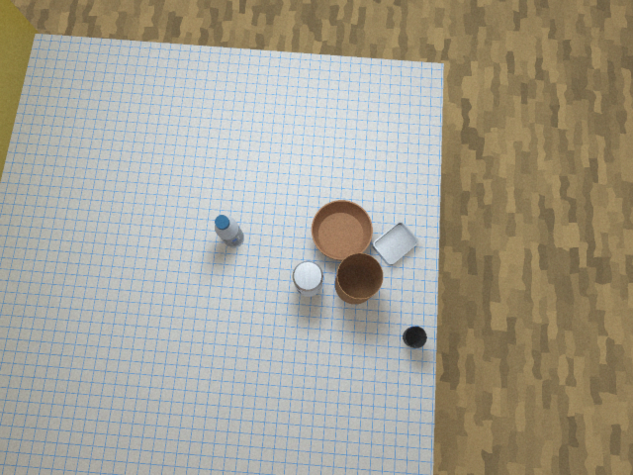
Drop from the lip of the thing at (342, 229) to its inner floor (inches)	2.0
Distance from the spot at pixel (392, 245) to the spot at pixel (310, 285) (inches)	10.0
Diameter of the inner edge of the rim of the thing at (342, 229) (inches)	5.4
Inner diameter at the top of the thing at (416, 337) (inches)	1.8
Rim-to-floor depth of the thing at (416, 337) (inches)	2.7
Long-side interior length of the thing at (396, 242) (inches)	3.4
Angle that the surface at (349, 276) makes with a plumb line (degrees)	90
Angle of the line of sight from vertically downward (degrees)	13
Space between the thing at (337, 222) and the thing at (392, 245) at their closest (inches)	0.6
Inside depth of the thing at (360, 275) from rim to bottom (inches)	5.6
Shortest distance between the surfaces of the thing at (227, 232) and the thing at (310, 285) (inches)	6.0
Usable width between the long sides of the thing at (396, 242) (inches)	2.5
